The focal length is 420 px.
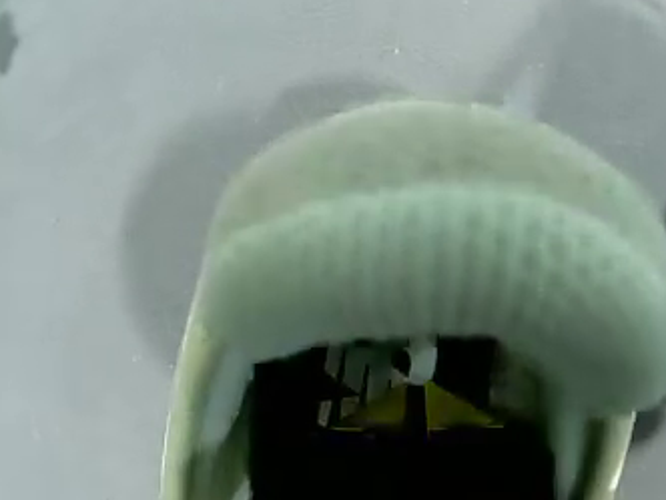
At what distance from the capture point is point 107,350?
0.152 m

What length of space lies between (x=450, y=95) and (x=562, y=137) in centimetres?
4.4

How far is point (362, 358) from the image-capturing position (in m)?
0.109

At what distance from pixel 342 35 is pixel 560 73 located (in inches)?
3.37

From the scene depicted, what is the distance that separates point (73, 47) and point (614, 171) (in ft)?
0.802

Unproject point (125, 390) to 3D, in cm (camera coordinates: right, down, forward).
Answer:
(-8.6, 5.6, 15.0)

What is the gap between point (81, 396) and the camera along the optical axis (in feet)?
0.502

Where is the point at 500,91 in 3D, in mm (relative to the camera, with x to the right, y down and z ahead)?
(59, -58, 138)

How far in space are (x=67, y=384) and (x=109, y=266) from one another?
5.9cm

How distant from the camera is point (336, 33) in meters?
0.146

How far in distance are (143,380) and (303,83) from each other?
12.7 cm

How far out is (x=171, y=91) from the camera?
153mm

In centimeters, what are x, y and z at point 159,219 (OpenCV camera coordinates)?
(-6.6, -1.0, 15.1)

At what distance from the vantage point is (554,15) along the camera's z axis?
137 millimetres

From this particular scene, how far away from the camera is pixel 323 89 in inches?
5.73

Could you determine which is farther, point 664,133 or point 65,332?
point 65,332

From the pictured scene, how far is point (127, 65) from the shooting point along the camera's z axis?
0.513 ft

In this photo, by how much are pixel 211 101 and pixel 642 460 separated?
226mm

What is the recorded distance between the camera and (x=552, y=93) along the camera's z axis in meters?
0.136
